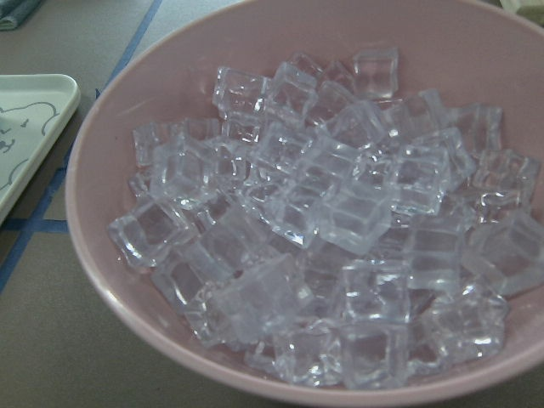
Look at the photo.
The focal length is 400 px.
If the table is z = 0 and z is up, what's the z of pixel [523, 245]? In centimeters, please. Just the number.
6.3

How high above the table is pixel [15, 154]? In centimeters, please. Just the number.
0.0

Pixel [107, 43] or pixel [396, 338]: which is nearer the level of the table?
pixel [107, 43]

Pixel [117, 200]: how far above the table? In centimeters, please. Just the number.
7.3

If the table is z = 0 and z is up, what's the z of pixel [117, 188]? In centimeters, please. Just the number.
7.5

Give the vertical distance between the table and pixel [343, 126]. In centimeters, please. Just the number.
5.3

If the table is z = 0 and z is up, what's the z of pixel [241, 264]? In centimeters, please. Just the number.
5.8

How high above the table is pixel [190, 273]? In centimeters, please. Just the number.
6.2

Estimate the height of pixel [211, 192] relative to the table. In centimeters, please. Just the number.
6.3

